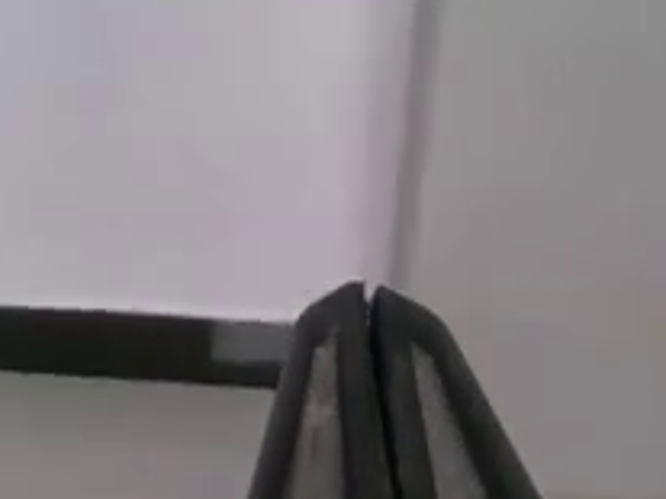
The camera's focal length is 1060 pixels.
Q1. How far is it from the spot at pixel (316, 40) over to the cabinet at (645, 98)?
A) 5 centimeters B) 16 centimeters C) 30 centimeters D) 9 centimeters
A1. C

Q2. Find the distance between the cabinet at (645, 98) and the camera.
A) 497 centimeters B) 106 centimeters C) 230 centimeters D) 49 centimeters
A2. D

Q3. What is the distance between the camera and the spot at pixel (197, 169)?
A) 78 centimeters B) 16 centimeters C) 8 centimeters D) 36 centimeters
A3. A

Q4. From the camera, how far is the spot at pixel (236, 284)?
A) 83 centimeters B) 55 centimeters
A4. A

